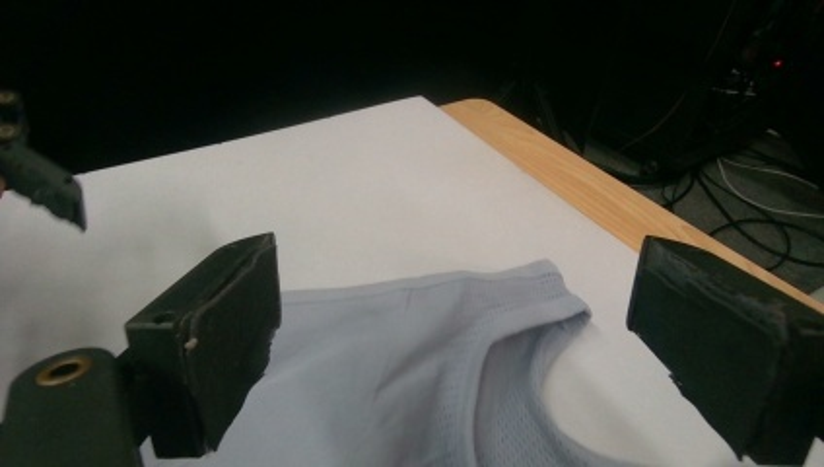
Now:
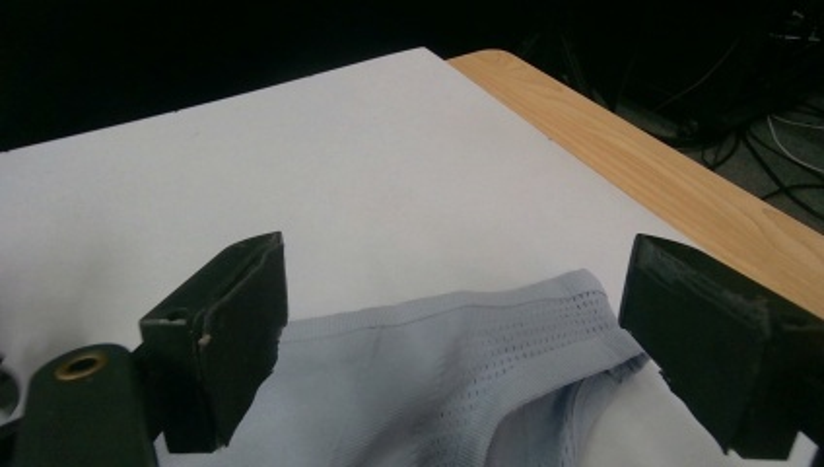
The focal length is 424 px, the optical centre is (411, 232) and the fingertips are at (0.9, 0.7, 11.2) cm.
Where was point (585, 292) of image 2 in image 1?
[547, 274]
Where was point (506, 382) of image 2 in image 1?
[493, 325]
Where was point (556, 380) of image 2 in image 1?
[526, 323]
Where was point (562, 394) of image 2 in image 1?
[533, 340]
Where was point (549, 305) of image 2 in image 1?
[521, 281]
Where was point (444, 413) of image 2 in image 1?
[453, 344]
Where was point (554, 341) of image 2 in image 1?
[525, 302]
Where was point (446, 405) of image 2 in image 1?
[454, 339]
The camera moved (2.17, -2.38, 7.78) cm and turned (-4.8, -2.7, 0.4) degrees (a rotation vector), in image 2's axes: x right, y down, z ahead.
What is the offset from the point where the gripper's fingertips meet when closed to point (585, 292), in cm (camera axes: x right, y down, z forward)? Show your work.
Same point in image 1: (547, 274)
Lens distortion: small
Without the rotation = (547, 274) rotated by (4.8, 2.7, -0.4) degrees = (569, 238)
Disparity in y = 238 − 292 = -54 px
Pixels from centre = 238 − 232 = 6 px
Depth = (focal length × move down − pixels from centre × move ahead) / disparity = (424 × (-2.38) − 6 × 7.78) / (-54) = (-1009.12 − 46.68) / (-54) = -1055.8 / (-54) = 19.6 cm
Right of the camera = (x − centre x) × depth / focal length = (585 − 411) × 19.6 / 424 = 8.0 cm
Down from the camera = (y − centre y) × depth / focal length = (292 − 232) × 19.6 / 424 = 2.8 cm
Offset = (right, down, depth) − fingertips = (8.0, 2.8, 19.6) − (0.9, 0.7, 11.2) = (7.1, 2.1, 8.4) cm
Between the fingers? no
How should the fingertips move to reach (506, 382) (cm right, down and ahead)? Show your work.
Same point in image 1: (493, 325)
Lens distortion: small
Without the rotation = (493, 325) rotated by (4.8, 2.7, -0.4) degrees = (513, 288)
Disparity in y = 288 − 382 = -94 px
Pixels from centre = 288 − 232 = 56 px
Depth = (focal length × move down − pixels from centre × move ahead) / disparity = (424 × (-2.38) − 56 × 7.78) / (-94) = (-1009.12 − 435.68) / (-94) = -1444.8 / (-94) = 15.4 cm
Right of the camera = (x − centre x) × depth / focal length = (506 − 411) × 15.4 / 424 = 3.5 cm
Down from the camera = (y − centre y) × depth / focal length = (382 − 232) × 15.4 / 424 = 5.4 cm
Offset = (right, down, depth) − fingertips = (3.5, 5.4, 15.4) − (0.9, 0.7, 11.2) = (2.6, 4.7, 4.2) cm
Between the fingers? no
